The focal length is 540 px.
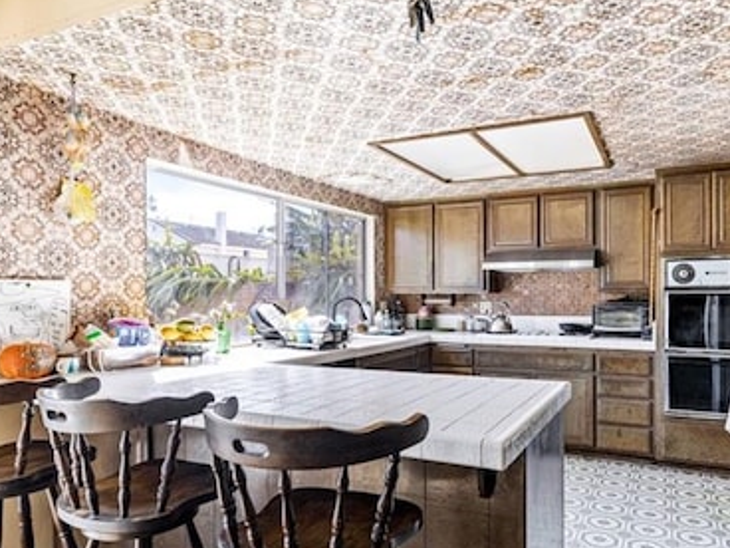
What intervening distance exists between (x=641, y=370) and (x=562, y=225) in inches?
53.0

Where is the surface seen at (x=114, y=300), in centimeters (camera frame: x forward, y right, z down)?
(280, -123, 14)

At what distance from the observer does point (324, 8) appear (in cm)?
171

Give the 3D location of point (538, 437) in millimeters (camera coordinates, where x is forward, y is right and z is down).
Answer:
(1510, 513, 477)

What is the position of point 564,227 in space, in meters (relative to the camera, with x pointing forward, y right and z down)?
(4.37, 1.70, -0.39)

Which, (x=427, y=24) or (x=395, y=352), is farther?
(x=395, y=352)

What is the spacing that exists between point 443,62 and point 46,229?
73.4 inches

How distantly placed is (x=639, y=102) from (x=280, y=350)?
94.1 inches

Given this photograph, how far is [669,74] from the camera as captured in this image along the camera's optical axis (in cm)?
209

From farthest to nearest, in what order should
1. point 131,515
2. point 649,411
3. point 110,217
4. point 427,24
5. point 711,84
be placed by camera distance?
point 649,411 → point 110,217 → point 711,84 → point 427,24 → point 131,515

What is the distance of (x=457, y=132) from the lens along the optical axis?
291cm

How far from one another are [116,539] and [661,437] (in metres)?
3.52

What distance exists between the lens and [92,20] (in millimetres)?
1870

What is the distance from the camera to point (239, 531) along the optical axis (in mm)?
1345

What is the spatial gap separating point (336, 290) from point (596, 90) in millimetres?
3002

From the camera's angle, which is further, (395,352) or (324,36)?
(395,352)

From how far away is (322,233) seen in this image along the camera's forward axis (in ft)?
15.2

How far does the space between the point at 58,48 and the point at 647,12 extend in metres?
2.06

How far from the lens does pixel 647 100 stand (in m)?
2.38

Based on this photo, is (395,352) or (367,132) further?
(395,352)

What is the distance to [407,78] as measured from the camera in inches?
87.6

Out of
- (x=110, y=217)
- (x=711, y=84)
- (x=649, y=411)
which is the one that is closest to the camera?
(x=711, y=84)

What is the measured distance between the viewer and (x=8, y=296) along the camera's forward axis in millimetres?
2360
